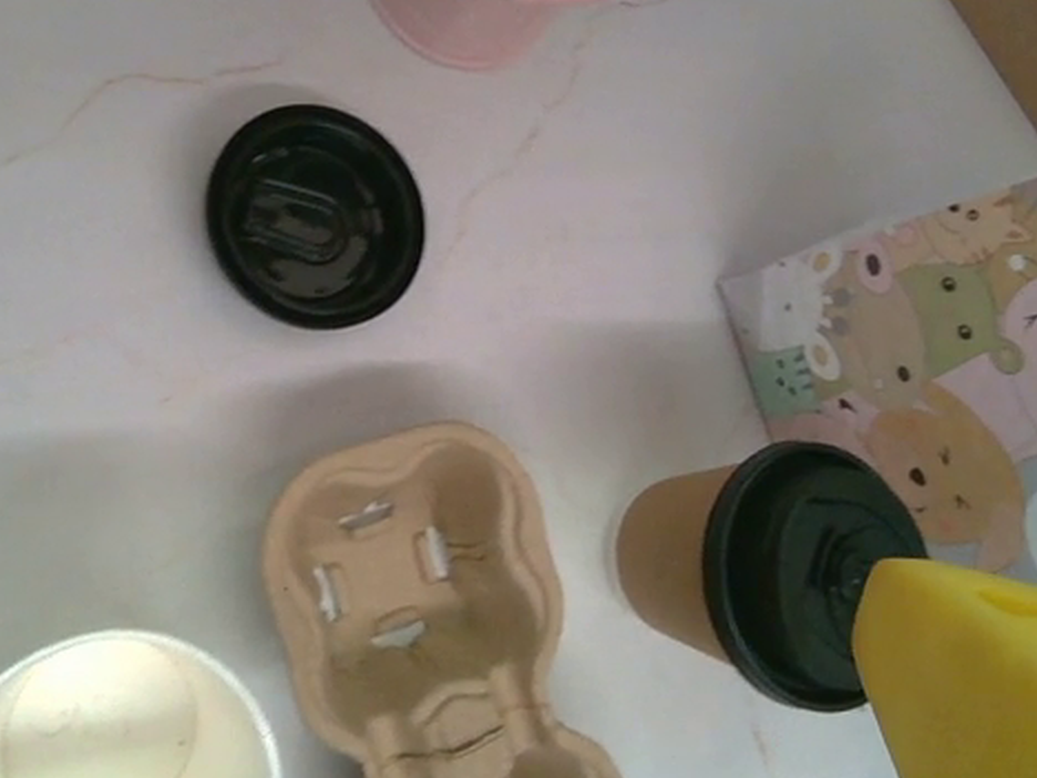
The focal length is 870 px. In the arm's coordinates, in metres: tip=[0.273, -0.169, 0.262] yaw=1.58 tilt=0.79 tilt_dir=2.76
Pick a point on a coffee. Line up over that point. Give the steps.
Coffee: at (781, 570)
Spot straight below the gripper: (177, 551)
Gap right in the picture ≈ 0.177 m
Gap up in the picture ≈ -0.007 m
Picture right, in the arm's axes = (cos(yaw), sin(yaw)) = (cos(1.58), sin(1.58)) = (-0.009, 1.000)
Picture up, in the arm's axes = (-sin(yaw), cos(yaw)) = (-1.000, -0.009)
Move = gap right × picture right + gap up × picture up = 0.177 × (-0.009, 1.000) + (-0.007) × (-1.000, -0.009) = (0.005, 0.177) m
Goal = tip + move = (0.273, -0.169) + (0.005, 0.177) = (0.278, 0.008) m
Distance to move = √(0.005² + 0.177²) = 0.177 m
Lined up before the move (within 0.02 m)? 0.177 ≥ 0.02, so no
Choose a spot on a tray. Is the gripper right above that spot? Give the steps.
Tray: at (437, 621)
Spot straight below the gripper: (177, 551)
Gap right in the picture ≈ 0.100 m
Gap up in the picture ≈ -0.028 m
Picture right, in the arm's axes = (cos(yaw), sin(yaw)) = (cos(1.58), sin(1.58)) = (-0.009, 1.000)
Picture up, in the arm's axes = (-sin(yaw), cos(yaw)) = (-1.000, -0.009)
Move = gap right × picture right + gap up × picture up = 0.100 × (-0.009, 1.000) + (-0.028) × (-1.000, -0.009) = (0.027, 0.100) m
Goal = tip + move = (0.273, -0.169) + (0.027, 0.100) = (0.300, -0.069) m
Distance to move = √(0.027² + 0.100²) = 0.104 m
Lined up (within 0.02 m)? 0.104 ≥ 0.02, so no
